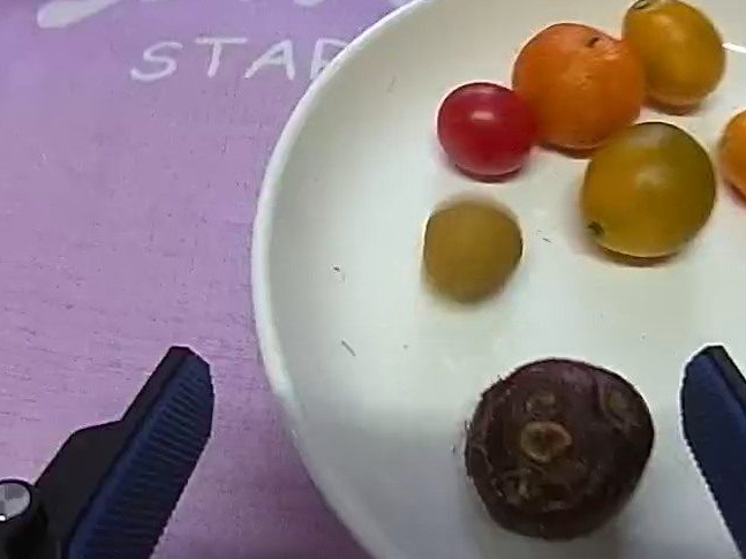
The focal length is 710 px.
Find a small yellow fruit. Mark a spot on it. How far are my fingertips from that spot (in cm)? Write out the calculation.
Where the fingertips would meet: at (443, 359), depth ≈ 13.1 cm
Small yellow fruit: at (650, 182), depth ≈ 19.0 cm
Forward = object depth − fingertip depth = 19.0 − 13.1 = 5.9 cm
Right of the fingertips ≈ 5.7 cm
Down from the fingertips ≈ -3.3 cm
Distance = √(forward² + right² + down²) = √(5.9² + 5.7² + (-3.3)²) = 8.8 cm
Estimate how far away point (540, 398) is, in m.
0.153
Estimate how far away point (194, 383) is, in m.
0.105
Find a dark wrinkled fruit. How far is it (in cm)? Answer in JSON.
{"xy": [560, 437], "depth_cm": 14.6}
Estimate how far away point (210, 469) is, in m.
0.164
